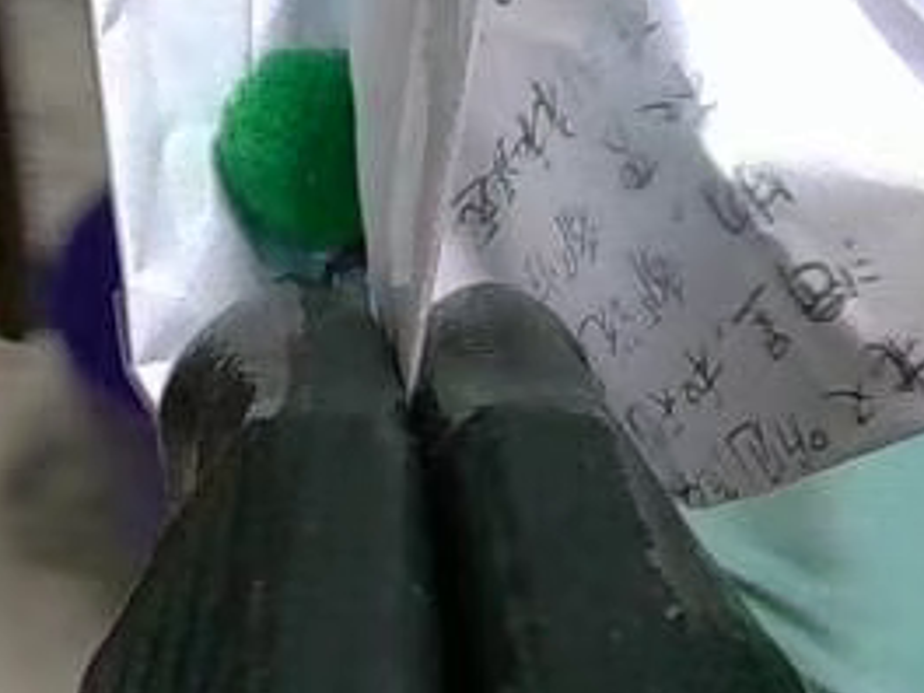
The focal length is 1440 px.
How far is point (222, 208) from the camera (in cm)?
12.4
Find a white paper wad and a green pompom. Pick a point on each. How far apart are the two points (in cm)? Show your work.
White paper wad: pixel (726, 19), depth ≈ 10.8 cm
Green pompom: pixel (288, 117), depth ≈ 12.1 cm
Offset in the image plane ≈ 3.3 cm
Depth offset = 12.1 − 10.8 = 1.3 cm
Total distance = √(offset in the image plane² + depth offset²) = √(3.3² + 1.3²) = 3.5 cm
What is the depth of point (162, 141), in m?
0.12
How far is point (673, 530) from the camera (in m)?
0.07
